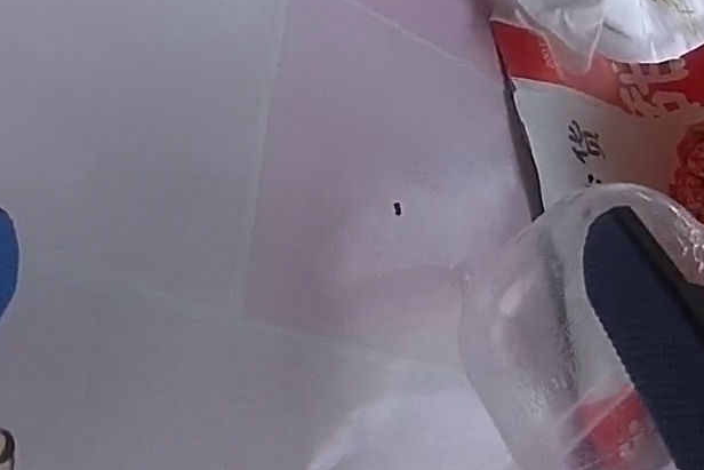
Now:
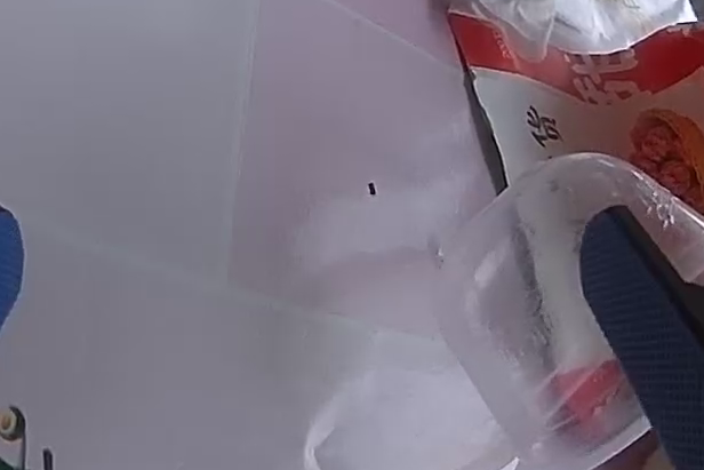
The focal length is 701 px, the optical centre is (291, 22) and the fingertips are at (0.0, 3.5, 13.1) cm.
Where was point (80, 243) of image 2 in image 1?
[82, 259]
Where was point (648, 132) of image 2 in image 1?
[695, 146]
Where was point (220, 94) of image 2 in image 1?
[239, 109]
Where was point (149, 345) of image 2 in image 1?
[149, 371]
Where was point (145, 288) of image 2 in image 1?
[149, 311]
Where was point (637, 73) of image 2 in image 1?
[686, 84]
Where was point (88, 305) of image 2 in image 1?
[87, 328]
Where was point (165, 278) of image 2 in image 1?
[170, 301]
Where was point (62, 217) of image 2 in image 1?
[64, 233]
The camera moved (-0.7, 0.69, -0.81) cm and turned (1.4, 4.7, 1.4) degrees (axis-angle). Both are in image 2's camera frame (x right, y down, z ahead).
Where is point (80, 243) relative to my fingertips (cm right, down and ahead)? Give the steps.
Match in image 1: (82, 259)
Lens distortion: large, but it has little effect on this depth
Without the rotation = (82, 259) rotated by (-1.4, -4.7, -1.4) degrees = (22, 291)
Shift in x = 22 - 80 = -58 px
Pixels from centre = 22 - 291 = -269 px
Depth = (focal length * move right - pixels from centre * move ahead) / shift = (701 * (-0.7) - (-269) * (-0.81)) / (-58) = (-490.7 - 217.89) / (-58) = -708.59 / (-58) = 12.2 cm
Right of the camera ~ -3.9 cm
Down from the camera ~ 4.1 cm
Offset = (right, down, depth) - fingertips = (-3.9, 4.1, 12.2) - (0.0, 3.5, 13.1) = (-3.9, 0.6, -0.9) cm
Between the fingers? maybe
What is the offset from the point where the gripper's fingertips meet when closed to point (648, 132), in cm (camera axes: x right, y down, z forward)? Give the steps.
Match in image 1: (695, 146)
Lens distortion: too large to triangulate
Depth ~ 28.5 cm
Right of the camera ~ 16.1 cm
Down from the camera ~ 4.9 cm
Offset = (right, down, depth) - fingertips = (16.1, 4.9, 28.5) - (0.0, 3.5, 13.1) = (16.1, 1.4, 15.4) cm
Between the fingers? no
